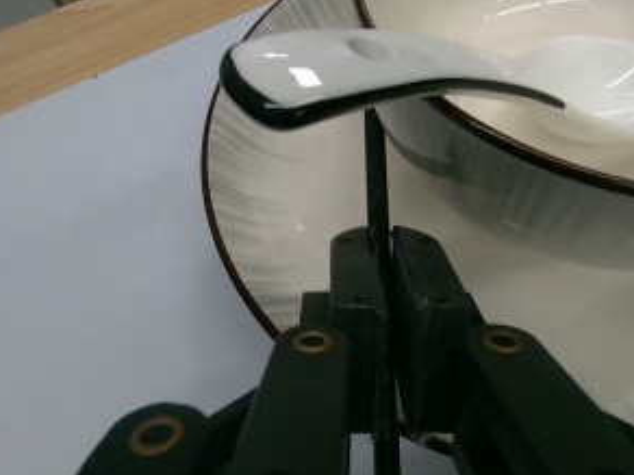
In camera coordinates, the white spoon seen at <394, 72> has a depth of 2.7 in.
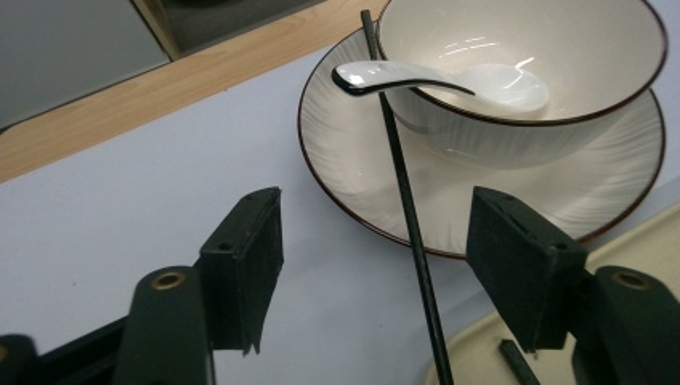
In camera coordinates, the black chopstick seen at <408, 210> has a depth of 5.9 in.
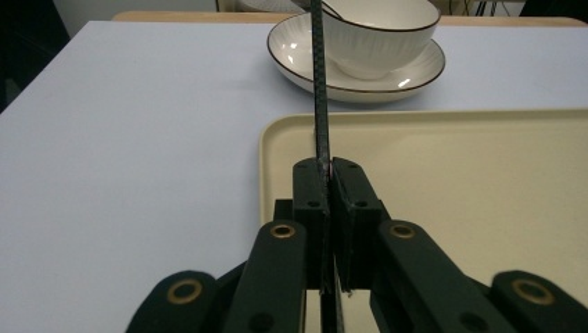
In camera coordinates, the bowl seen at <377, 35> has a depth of 9.5 in.
